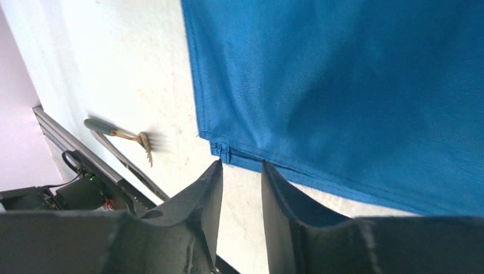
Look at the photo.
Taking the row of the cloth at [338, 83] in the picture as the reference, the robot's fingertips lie below it.
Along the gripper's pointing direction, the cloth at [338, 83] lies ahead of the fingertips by 17 mm.
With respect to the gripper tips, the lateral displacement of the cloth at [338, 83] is 49 mm right.
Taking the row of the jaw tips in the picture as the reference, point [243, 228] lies below it.
